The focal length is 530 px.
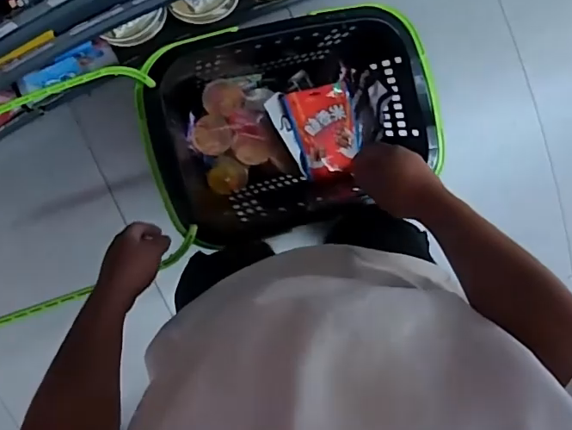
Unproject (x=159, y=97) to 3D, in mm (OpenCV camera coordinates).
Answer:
(-208, -202, 861)

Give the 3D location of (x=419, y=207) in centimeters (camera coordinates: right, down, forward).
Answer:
(13.3, -1.0, 52.1)

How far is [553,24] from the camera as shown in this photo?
1338 mm

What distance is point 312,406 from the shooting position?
0.943 ft

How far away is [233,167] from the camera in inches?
45.89

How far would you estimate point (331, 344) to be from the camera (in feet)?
1.12

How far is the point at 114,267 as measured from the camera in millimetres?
562

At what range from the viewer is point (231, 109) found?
1.12 meters

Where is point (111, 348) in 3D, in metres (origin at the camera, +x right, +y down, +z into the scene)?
(-0.171, 0.128, 0.489)

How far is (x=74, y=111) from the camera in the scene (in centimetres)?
117.2

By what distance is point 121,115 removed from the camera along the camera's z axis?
4.091ft

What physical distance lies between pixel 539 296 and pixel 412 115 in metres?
0.68

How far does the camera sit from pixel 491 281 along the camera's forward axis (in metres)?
0.42
